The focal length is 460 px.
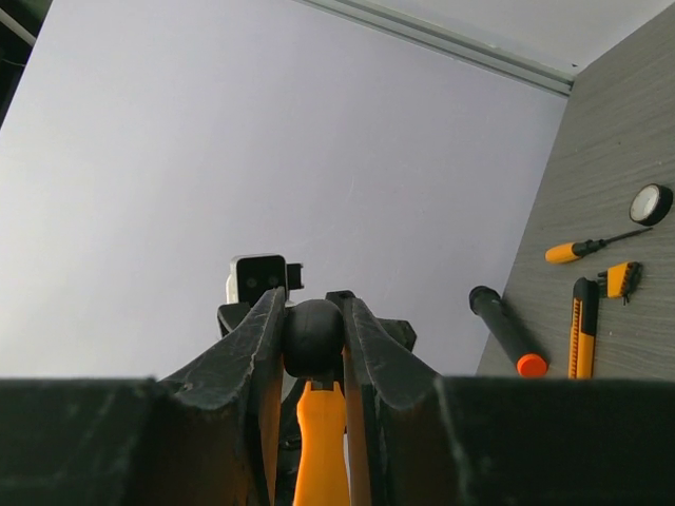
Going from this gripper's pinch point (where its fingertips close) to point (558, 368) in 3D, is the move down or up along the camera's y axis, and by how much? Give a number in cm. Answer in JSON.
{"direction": "down", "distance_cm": 11.7}

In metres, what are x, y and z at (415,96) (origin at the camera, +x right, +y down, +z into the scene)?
(0.141, -0.286, 0.836)

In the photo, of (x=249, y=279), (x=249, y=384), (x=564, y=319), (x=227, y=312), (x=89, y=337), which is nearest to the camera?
(x=249, y=384)

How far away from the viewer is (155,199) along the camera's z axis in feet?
2.644

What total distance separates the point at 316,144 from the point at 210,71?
23.7 centimetres

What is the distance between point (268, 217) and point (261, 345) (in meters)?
0.728

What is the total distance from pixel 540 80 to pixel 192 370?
90.5 centimetres

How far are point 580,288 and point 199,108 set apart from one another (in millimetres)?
674

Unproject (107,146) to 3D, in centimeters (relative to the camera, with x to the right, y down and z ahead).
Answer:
(-41.5, -19.3, 80.5)

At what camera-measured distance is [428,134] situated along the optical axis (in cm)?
83.5

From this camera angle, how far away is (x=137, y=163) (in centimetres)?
80.7

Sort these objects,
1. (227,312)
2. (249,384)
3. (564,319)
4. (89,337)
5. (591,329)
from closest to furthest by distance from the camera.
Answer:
1. (249,384)
2. (227,312)
3. (591,329)
4. (564,319)
5. (89,337)

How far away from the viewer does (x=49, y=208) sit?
79.4 cm

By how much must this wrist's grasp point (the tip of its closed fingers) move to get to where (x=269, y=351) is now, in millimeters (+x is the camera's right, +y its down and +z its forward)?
(-8, 5, -46)

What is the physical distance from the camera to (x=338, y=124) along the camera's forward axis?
82.8 centimetres

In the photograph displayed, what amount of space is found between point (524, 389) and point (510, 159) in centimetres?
87.7

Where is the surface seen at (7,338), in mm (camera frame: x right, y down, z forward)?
(-583, 152, 781)

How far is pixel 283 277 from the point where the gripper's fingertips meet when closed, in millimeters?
226

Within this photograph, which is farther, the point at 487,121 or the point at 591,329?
the point at 487,121

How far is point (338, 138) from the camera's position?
82.7 centimetres

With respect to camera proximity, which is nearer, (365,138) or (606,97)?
(606,97)

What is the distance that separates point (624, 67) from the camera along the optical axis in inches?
24.66

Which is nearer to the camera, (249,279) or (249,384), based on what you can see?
(249,384)

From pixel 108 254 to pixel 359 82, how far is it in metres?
0.547

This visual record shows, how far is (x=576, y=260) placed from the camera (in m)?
0.577

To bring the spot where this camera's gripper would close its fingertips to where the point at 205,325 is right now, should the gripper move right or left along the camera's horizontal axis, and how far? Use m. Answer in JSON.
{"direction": "left", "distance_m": 0.227}

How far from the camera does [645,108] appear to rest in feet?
1.789
